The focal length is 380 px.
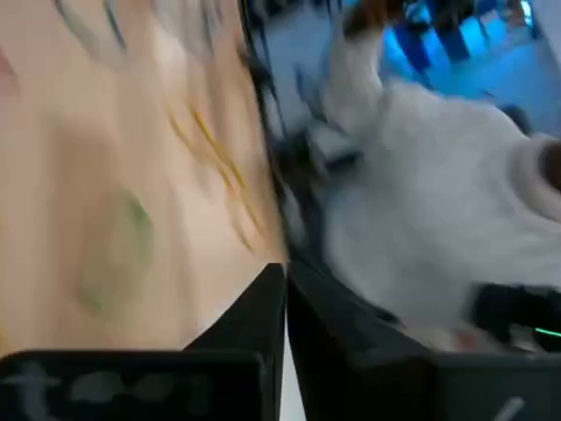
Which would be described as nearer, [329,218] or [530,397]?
[530,397]

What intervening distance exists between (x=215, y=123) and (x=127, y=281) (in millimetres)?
187

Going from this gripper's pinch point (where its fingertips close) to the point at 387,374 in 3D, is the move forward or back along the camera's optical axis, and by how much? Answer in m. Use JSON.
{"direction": "back", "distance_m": 0.062}

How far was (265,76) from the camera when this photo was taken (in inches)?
18.90

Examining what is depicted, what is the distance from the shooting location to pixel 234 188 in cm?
35.1

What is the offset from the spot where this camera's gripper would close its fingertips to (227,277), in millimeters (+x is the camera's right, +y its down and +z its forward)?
(-46, 34, 194)

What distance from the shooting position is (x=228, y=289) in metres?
0.300

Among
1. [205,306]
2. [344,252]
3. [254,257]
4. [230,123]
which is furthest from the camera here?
[344,252]

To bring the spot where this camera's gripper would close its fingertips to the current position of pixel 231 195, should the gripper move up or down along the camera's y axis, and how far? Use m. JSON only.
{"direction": "up", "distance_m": 0.034}

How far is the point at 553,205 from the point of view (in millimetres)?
742

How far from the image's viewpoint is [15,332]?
0.556 ft

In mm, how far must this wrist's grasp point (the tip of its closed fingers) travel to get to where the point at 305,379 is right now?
32

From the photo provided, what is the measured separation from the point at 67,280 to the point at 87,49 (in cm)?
16.8

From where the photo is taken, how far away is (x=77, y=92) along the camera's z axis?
0.797ft

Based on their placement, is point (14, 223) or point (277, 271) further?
point (14, 223)

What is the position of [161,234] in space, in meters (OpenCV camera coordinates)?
(-0.084, 0.017, 0.263)

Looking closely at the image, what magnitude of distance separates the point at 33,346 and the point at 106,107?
0.537ft

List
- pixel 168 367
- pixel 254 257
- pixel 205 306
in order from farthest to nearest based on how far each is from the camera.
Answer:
1. pixel 254 257
2. pixel 205 306
3. pixel 168 367

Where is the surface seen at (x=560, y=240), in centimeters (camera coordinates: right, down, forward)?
(52.3, 5.6, 74.2)

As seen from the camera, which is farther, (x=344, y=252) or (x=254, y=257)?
(x=344, y=252)

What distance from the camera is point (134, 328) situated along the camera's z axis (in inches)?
8.73

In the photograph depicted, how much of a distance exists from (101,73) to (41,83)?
0.163ft

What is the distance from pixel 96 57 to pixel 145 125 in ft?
0.190

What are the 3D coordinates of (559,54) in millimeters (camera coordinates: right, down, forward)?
(2069, -1164, 2964)

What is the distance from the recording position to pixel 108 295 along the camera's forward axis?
214 mm

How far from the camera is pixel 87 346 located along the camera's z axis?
19.5cm

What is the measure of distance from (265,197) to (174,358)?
1.169 ft
